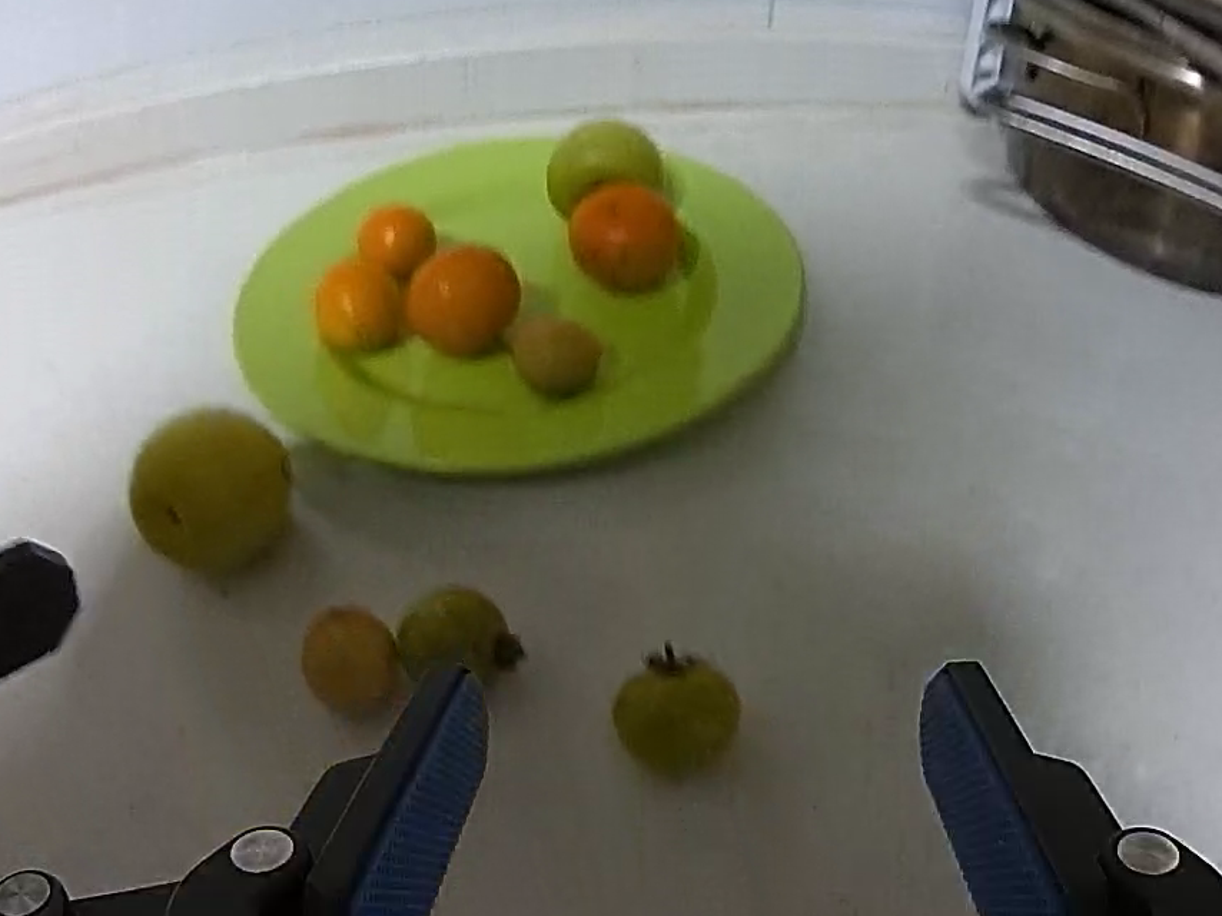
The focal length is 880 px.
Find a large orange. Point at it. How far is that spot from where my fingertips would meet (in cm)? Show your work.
Where the fingertips would meet: at (712, 681), depth ≈ 12.9 cm
Large orange: at (464, 298), depth ≈ 29.0 cm
Forward = object depth - fingertip depth = 29.0 - 12.9 = 16.1 cm
Right of the fingertips ≈ -8.3 cm
Down from the fingertips ≈ -8.4 cm
Total distance = sqrt(forward^2 + right^2 + down^2) = sqrt(16.1^2 + (-8.3)^2 + (-8.4)^2) = 20.0 cm
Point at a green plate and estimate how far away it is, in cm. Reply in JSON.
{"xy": [687, 342], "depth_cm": 31.3}
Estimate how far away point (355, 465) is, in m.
0.277
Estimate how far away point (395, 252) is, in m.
0.330
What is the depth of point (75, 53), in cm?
39.2
